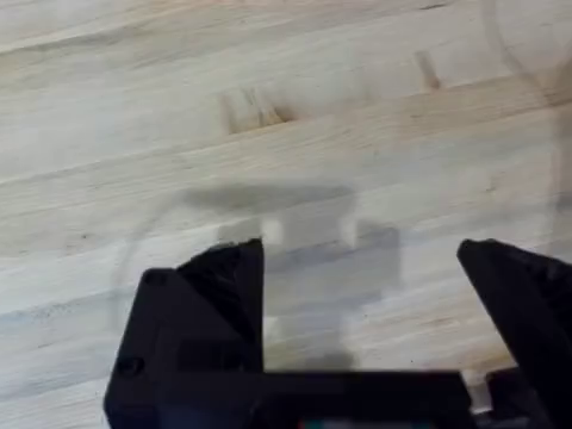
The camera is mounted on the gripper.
Find the depth of the spot at pixel column 371, row 342. Answer in centimetres.
Answer:
48.3 centimeters.
Kindly provide the distance between the spot at pixel column 458, row 88 and the spot at pixel column 362, row 106. Answer in centimetres.
Answer:
10.8 centimeters.
Distance of the spot at pixel column 296, row 227 from the lens? Answer in centimetres.
Answer:
47.8 centimeters.
Looking at this photo, what's the depth of the spot at pixel column 194, row 160? Answer in centimetres.
Answer:
47.0 centimeters.
